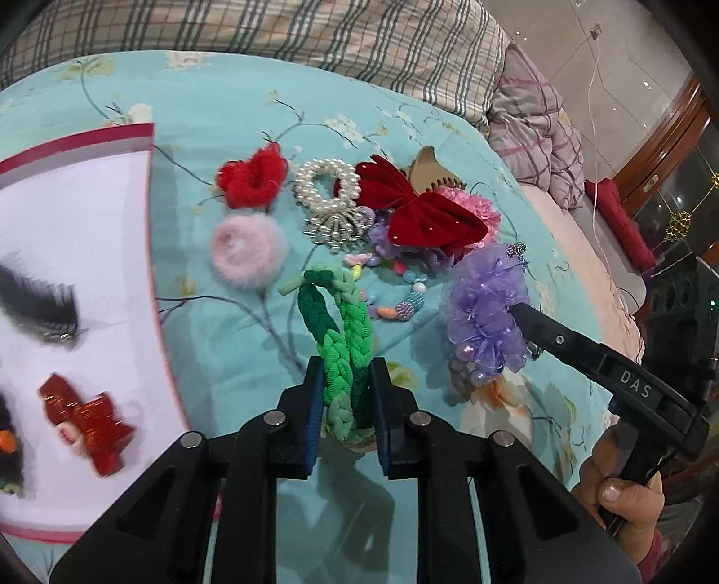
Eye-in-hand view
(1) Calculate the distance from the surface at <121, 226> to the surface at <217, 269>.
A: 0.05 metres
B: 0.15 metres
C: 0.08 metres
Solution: C
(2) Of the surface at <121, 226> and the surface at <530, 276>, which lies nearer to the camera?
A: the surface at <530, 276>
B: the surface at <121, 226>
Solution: B
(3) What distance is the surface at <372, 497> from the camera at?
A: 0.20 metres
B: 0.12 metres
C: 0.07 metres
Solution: B
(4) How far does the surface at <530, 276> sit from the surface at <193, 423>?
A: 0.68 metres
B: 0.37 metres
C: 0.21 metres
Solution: B
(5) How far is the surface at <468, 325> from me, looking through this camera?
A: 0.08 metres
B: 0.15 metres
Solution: B
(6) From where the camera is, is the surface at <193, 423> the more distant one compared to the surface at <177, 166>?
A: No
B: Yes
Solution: A
